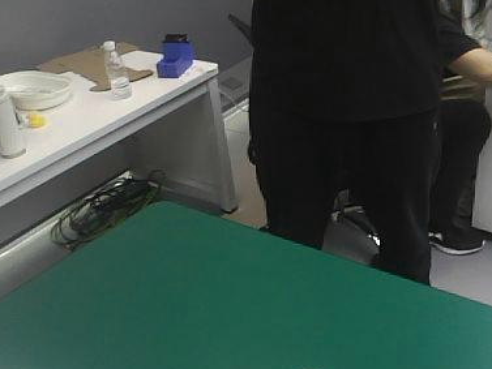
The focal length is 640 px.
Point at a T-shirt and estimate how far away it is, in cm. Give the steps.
Location: (349, 55)
Edge pixels: (255, 55), (439, 55)
Apparent size = 439 − 255 = 184 px
True size ≈ 38.0 cm
Depth = focal length × true size / apparent size = 640 × 38.0 / 184 = 132.2 cm
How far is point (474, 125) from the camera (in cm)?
205.7
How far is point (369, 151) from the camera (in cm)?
139.6
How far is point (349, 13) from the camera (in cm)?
120.3
